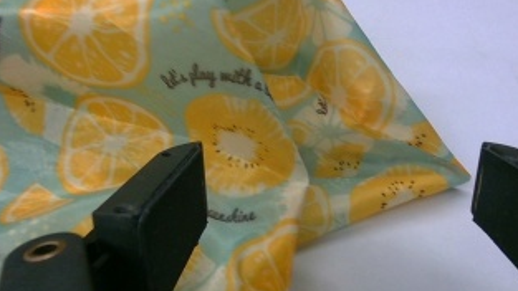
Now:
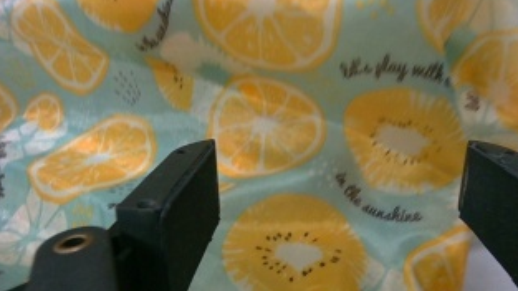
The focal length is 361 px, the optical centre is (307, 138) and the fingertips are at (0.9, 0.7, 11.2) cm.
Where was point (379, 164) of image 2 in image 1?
[222, 170]
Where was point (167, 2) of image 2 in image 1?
out of view
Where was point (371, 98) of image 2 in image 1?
[197, 106]
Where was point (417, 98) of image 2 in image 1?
[231, 102]
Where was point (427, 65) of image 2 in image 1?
[233, 71]
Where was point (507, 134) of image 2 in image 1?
[352, 134]
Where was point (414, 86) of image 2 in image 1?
[225, 91]
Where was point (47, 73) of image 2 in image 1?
out of view
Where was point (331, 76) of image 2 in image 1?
[159, 89]
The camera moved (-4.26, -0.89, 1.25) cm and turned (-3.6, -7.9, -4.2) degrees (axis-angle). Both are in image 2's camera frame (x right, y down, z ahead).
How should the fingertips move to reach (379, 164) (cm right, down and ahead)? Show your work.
Same point in image 1: (222, 170)
Lens distortion: small
Without the rotation = (222, 170) rotated by (3.6, 7.9, 4.2) degrees = (272, 142)
Parallax in x = 272 - 379 = -107 px
Pixels from centre = 272 - 307 = -35 px
Depth = (focal length * move right - pixels from centre * move ahead) / parallax = (361 * (-4.26) - (-35) * 1.25) / (-107) = (-1537.86 - (-43.75)) / (-107) = -1494.11 / (-107) = 14.0 cm
Right of the camera = (x - centre x) * depth / focal length = (379 - 307) * 14.0 / 361 = 2.8 cm
Down from the camera = (y - centre y) * depth / focal length = (164 - 138) * 14.0 / 361 = 1.0 cm
From the fingertips = (right, down, depth) - fingertips = (2.8, 1.0, 14.0) - (0.9, 0.7, 11.2) = (1.9, 0.3, 2.8) cm
Between the fingers? no
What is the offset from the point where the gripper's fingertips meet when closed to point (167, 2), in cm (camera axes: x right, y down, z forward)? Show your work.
Same point in image 1: out of view, so can't triangulate
Depth ~ 13.4 cm
Right of the camera = (x - centre x) * depth / focal length = (167 - 307) * 13.4 / 361 = -5.2 cm
Down from the camera = (y - centre y) * depth / focal length = (2 - 138) * 13.4 / 361 = -5.0 cm
From the fingertips = (right, down, depth) - fingertips = (-5.2, -5.0, 13.4) - (0.9, 0.7, 11.2) = (-6.1, -5.7, 2.2) cm
Between the fingers? no
